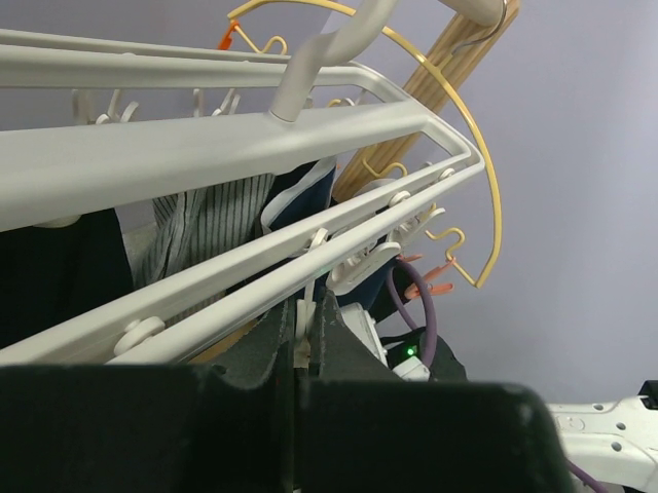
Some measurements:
Estimate depth: the spot at 641,409. In inches, please. Roughly is fine. ~13 in.
Estimate depth: the spot at 537,309. In inches, please. Roughly is fine. ~27 in.
Estimate depth: the spot at 31,140. In inches, please. Roughly is fine. ~4 in.
Estimate depth: the spot at 32,166. In inches, please. Roughly is fine. ~3 in.
Estimate depth: the spot at 110,140. In inches, please. Roughly is fine. ~4 in.
